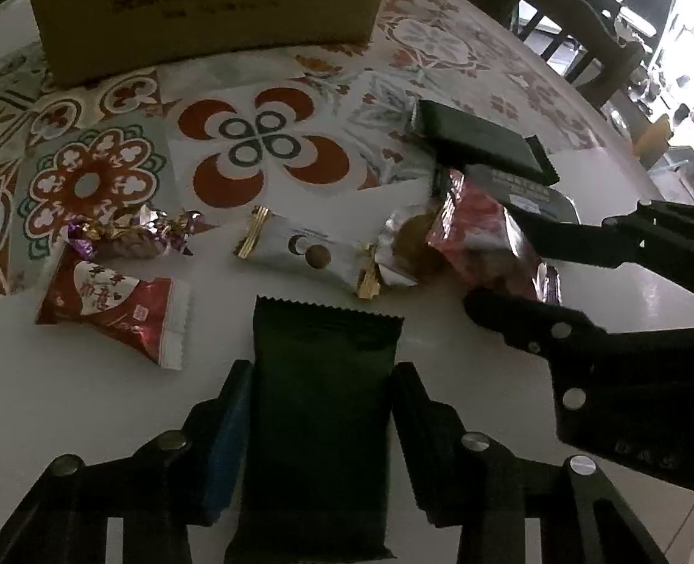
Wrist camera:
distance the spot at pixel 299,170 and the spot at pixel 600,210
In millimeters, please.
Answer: Around 200 millimeters, point to point.
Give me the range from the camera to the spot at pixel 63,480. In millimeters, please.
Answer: Its depth is about 56 millimeters.
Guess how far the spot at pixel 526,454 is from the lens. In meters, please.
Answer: Around 0.128 meters.
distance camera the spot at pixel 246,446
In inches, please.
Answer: 4.1 inches from the camera.
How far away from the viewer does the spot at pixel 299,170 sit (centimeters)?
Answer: It's about 16.9 centimeters away.
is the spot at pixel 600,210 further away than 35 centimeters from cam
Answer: no
